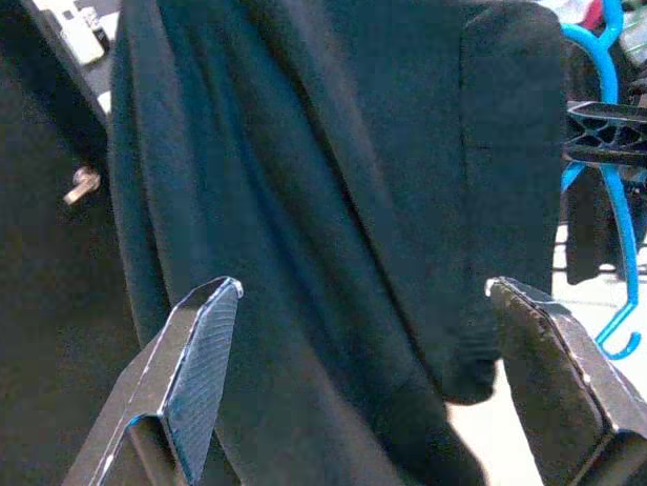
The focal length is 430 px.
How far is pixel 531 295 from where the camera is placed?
3.65 inches

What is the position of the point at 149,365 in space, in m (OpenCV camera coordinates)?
(-0.030, 0.021, 0.075)

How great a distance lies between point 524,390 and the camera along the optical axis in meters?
0.088

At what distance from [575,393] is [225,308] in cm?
7.0

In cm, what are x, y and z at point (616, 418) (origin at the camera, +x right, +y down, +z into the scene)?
(4.4, 2.6, 6.4)

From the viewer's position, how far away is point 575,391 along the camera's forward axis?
0.233ft

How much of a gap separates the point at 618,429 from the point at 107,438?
76 millimetres

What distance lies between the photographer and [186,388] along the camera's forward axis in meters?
0.073

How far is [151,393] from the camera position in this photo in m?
0.069

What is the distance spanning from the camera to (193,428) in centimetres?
7.5

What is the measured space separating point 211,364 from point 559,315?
6.9 cm

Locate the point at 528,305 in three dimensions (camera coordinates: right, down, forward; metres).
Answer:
(0.043, 0.013, 0.090)

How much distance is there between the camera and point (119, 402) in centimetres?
7.0

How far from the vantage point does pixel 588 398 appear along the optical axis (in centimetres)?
6.7

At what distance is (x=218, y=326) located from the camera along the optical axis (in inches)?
3.60
